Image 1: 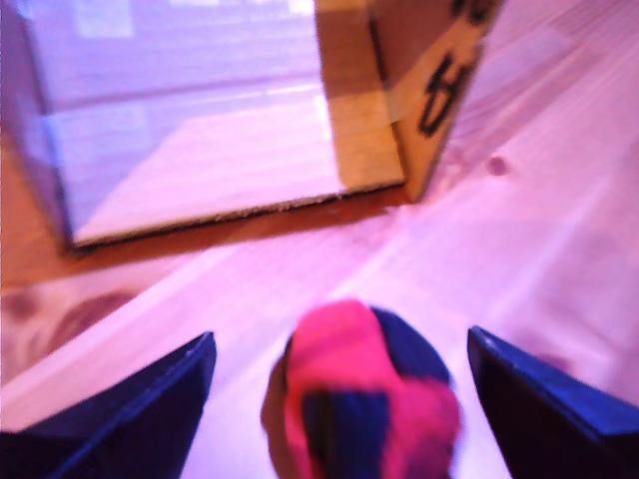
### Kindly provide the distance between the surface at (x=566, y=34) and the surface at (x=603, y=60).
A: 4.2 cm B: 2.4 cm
B

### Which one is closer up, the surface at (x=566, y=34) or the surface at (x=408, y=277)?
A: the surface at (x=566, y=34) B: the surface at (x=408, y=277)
B

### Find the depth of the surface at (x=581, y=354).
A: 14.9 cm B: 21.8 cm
A

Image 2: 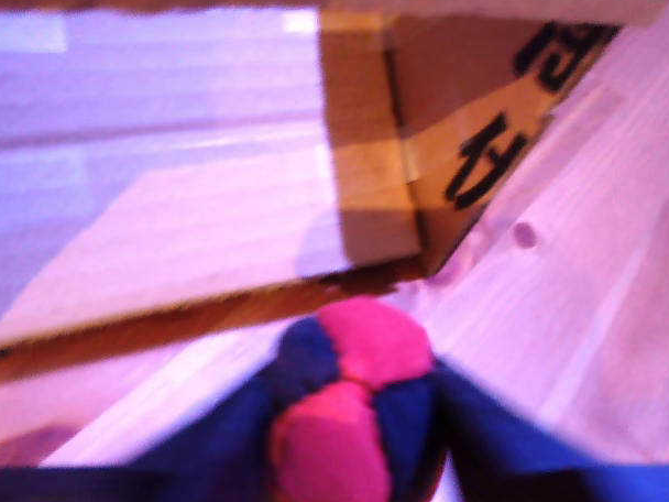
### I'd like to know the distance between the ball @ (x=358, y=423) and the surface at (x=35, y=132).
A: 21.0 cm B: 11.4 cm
B

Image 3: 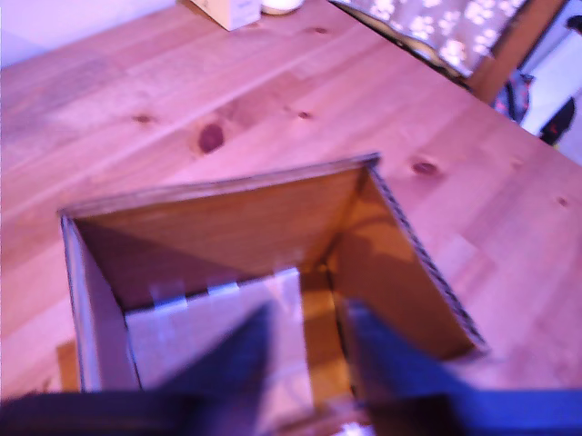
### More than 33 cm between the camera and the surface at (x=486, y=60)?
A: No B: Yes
B

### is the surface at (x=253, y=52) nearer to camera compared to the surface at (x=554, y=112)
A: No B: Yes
B

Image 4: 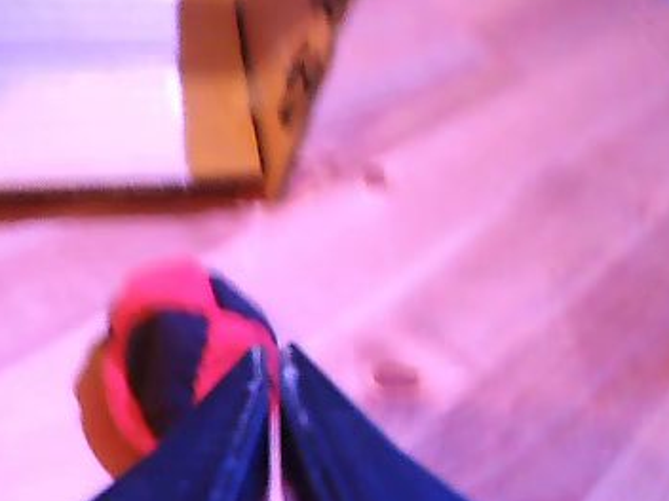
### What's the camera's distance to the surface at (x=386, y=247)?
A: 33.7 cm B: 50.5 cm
A

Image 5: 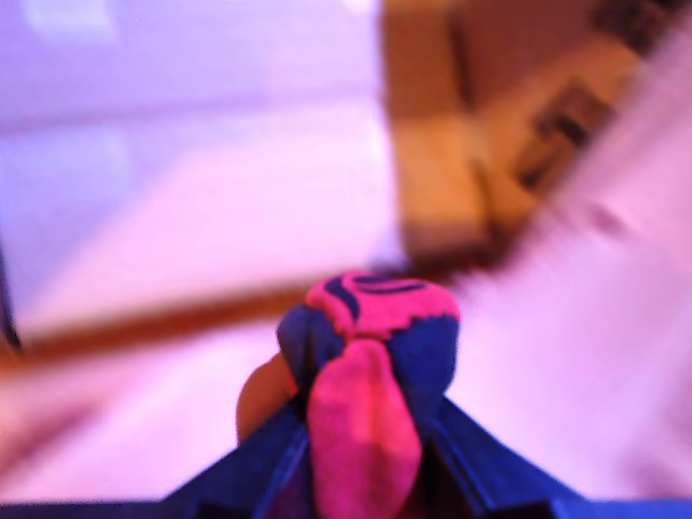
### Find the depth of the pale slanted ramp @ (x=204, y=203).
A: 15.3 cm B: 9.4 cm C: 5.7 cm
A

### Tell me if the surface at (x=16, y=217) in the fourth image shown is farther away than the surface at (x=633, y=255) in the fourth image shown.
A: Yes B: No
B

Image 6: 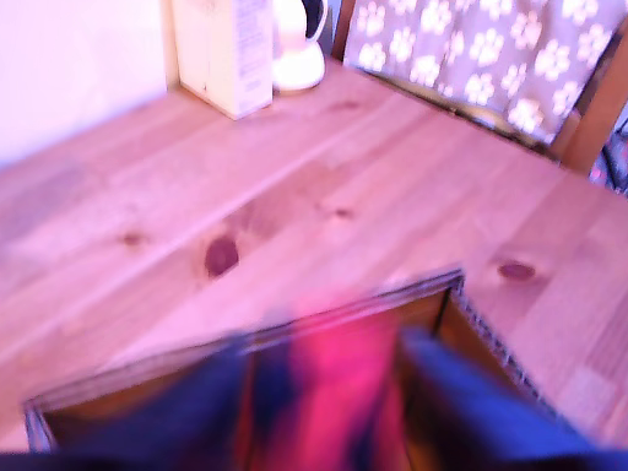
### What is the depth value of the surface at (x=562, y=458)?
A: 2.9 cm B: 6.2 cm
B

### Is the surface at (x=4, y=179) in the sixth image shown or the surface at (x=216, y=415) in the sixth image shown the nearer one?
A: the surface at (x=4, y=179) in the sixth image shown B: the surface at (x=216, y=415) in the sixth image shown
B

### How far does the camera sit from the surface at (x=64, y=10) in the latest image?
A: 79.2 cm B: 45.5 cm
B

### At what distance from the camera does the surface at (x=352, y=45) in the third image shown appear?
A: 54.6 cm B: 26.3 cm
A

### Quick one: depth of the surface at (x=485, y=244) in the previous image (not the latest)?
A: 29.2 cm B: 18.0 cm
B

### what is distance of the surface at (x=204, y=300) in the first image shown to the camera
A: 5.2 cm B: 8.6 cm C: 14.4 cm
C

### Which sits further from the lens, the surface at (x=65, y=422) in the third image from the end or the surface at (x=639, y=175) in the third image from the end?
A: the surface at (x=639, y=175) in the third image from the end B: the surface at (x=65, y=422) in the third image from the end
A

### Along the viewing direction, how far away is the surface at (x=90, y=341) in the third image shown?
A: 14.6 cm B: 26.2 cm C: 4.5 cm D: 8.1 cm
A

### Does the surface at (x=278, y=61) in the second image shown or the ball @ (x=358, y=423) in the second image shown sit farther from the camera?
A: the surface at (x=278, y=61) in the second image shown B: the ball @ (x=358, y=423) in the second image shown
A

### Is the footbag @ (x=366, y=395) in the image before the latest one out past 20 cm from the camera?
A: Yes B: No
B

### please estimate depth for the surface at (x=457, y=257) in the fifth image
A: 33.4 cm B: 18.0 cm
B

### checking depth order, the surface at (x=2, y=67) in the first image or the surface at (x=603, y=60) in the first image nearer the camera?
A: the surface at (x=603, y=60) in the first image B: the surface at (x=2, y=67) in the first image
B

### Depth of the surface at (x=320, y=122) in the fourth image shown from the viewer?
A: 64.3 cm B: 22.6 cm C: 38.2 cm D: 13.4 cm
C

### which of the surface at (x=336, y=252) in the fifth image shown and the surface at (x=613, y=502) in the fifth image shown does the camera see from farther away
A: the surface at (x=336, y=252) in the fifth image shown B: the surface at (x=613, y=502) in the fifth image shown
A

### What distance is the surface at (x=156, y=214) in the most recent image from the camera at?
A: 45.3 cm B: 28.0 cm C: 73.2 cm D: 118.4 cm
A

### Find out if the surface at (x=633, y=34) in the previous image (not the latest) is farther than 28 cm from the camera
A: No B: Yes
A

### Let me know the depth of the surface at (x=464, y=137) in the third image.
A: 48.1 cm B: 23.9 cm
A

